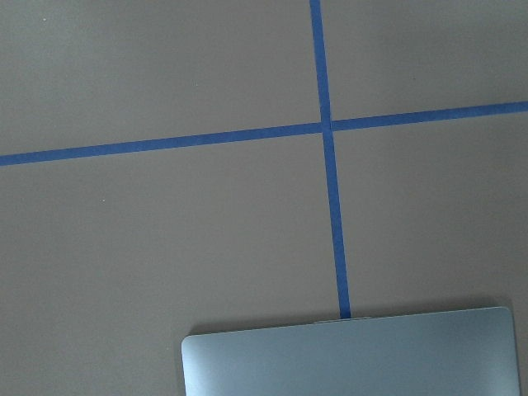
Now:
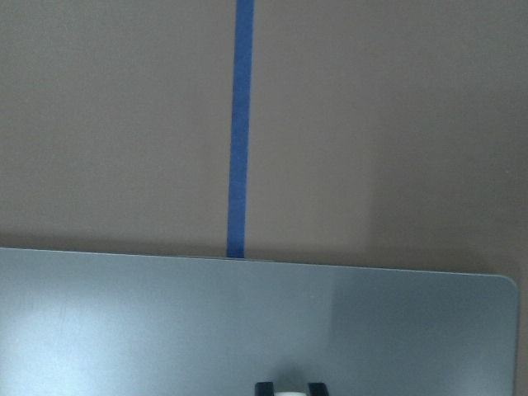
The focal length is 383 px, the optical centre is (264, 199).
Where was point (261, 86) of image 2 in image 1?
[346, 215]
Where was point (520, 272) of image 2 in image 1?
[512, 302]
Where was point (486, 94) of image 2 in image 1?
[476, 203]
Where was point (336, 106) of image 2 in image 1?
[391, 221]
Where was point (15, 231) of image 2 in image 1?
[211, 319]
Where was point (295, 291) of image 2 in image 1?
[386, 333]
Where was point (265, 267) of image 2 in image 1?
[365, 321]
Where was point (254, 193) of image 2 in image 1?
[351, 278]
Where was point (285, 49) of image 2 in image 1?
[357, 193]
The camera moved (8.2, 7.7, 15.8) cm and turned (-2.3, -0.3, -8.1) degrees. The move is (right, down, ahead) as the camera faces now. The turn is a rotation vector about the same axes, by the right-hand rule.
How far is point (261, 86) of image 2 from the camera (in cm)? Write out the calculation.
Match in image 1: (346, 215)
Lens distortion: small
Corrected for the turn = (346, 215) rotated by (2.3, 0.3, 8.1) degrees = (346, 211)
Shift in y = 211 - 86 = 125 px
Pixels from centre = 211 - 199 = 12 px
Depth = (focal length · move down - pixels from centre · move ahead) / shift = (383 · 7.7 - 12 · 15.8) / 125 = (2949.1 - 189.6) / 125 = 2759.5 / 125 = 22.1 cm
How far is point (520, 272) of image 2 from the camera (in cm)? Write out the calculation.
Match in image 1: (512, 302)
Lens distortion: small
Corrected for the turn = (512, 302) rotated by (2.3, 0.3, 8.1) degrees = (496, 320)
Shift in y = 320 - 272 = 48 px
Pixels from centre = 320 - 199 = 121 px
Depth = (focal length · move down - pixels from centre · move ahead) / shift = (383 · 7.7 - 121 · 15.8) / 48 = (2949.1 - 1911.8) / 48 = 1037.3 / 48 = 21.6 cm
